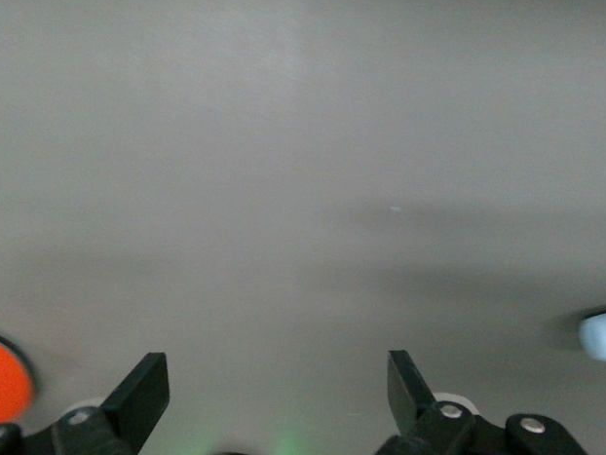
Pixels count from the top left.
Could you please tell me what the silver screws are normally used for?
They are normally used to fasten parts together.
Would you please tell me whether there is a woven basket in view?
No, there is no woven basket in view.
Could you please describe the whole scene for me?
A mostly bare, smooth grey surface fills the view, with soft shadows and a faint green glow near the bottom. Two black gripper fingers reach in from the bottom edge. A bright orange rounded object is partly visible at the left edge, and a pale blue one at the right edge.
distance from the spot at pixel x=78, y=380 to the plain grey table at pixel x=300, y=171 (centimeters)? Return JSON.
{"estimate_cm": 53.3}
